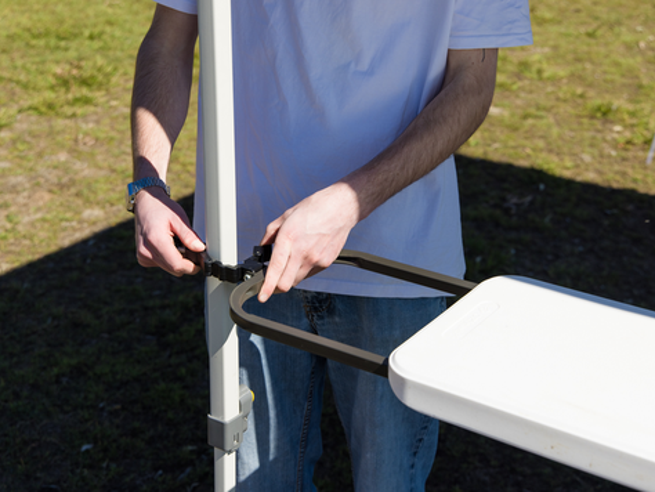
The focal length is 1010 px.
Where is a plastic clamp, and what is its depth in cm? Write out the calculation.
Location: (232, 426)
Edges: (217, 448), (252, 391)
Size in pixels = sqrt((252 - 217)^2 + (448 - 391)^2) = 67 px
Real size: about 9.9 cm
Distance from the camera = focal length * real size / size in pixels = 1010 * 9.9 / 67 = 149.2 cm
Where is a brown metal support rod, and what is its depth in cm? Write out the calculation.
Location: (332, 344)
Edges: (238, 325), (473, 284)
Size in pixels = sqrt((473 - 238)^2 + (325 - 284)^2) = 239 px
Real size: about 32.1 cm
Distance from the camera = focal length * real size / size in pixels = 1010 * 32.1 / 239 = 135.7 cm
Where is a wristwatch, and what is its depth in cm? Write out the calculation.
Location: (143, 185)
Edges: (127, 196), (165, 183)
Size in pixels = sqrt((165 - 127)^2 + (196 - 183)^2) = 40 px
Real size: about 6.4 cm
Distance from the camera = focal length * real size / size in pixels = 1010 * 6.4 / 40 = 161.6 cm
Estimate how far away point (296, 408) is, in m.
1.917
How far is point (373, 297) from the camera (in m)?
1.733
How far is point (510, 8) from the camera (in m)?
1.678
